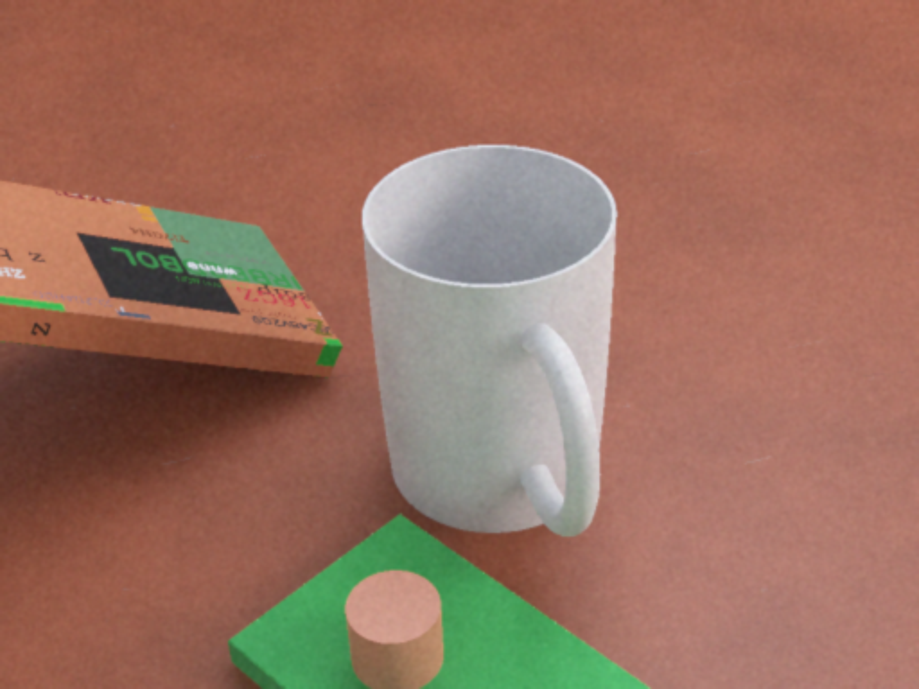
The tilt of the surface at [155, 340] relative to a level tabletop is 90 deg.
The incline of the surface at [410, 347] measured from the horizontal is 89 deg.
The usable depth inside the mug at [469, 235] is 3.8 inches.
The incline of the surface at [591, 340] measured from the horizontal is 89 deg.
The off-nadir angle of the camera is 51 deg.
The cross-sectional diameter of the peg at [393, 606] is 1.1 inches.
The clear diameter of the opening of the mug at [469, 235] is 3.0 inches.
